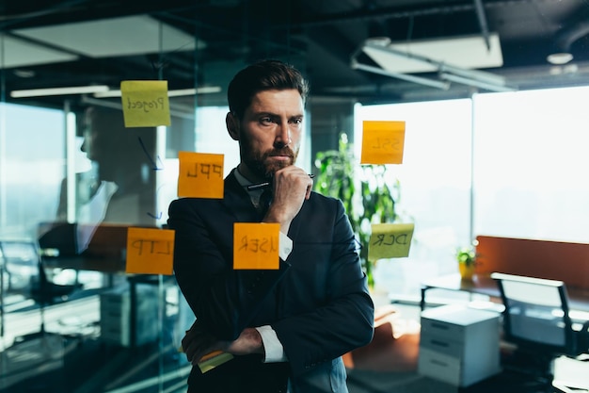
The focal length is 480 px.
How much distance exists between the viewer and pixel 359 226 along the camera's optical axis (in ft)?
9.77

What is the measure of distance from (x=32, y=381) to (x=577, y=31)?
346 centimetres

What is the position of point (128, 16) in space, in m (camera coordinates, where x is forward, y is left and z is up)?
(3.63, 1.26, 1.37)

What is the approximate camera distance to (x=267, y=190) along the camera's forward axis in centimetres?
117

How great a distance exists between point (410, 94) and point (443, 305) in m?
1.06

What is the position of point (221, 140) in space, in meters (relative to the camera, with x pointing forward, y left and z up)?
(2.52, 0.39, 0.29)

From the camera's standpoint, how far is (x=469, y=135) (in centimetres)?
227

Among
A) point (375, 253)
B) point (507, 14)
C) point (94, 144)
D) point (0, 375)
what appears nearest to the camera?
point (375, 253)

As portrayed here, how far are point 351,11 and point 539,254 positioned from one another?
1641 mm

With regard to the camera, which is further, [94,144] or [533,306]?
[94,144]

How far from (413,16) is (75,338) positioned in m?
3.07

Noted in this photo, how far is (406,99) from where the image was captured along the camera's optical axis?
6.49 feet

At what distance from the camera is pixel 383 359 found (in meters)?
2.87

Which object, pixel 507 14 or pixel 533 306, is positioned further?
pixel 533 306

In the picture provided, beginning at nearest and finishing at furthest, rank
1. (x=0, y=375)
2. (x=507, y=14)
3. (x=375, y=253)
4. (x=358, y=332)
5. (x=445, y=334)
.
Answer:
(x=358, y=332) → (x=375, y=253) → (x=507, y=14) → (x=445, y=334) → (x=0, y=375)

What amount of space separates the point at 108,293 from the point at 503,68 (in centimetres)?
310

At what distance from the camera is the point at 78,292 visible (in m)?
3.52

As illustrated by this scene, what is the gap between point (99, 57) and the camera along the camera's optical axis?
4.76 m

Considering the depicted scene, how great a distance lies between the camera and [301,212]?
1181 mm

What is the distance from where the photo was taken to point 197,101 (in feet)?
9.09

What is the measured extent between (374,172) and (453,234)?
1.48 m

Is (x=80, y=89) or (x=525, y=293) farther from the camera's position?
(x=80, y=89)

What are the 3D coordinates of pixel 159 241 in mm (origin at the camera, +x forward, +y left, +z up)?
(1365, 387, -129)
